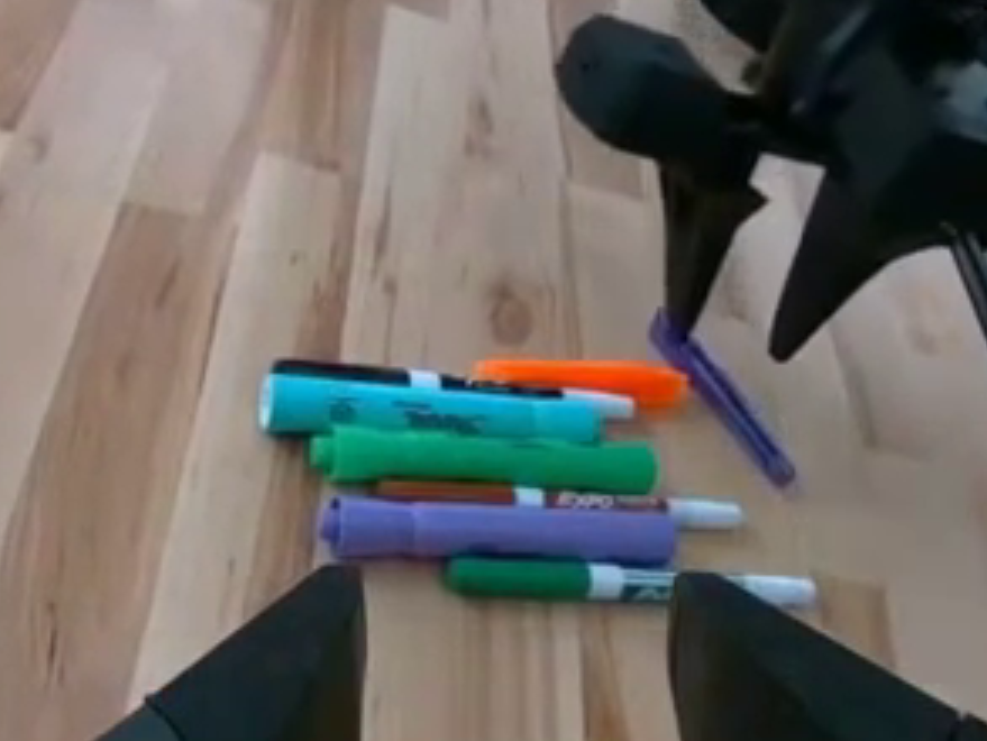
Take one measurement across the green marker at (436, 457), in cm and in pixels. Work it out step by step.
Actual size ≈ 12.2 cm
Endpoints: (311, 451), (654, 468)
Size in the image = √((654 − 311)² + (468 − 451)²) = 343 px
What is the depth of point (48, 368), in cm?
34.7
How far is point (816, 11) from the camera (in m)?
0.36
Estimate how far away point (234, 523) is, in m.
0.34
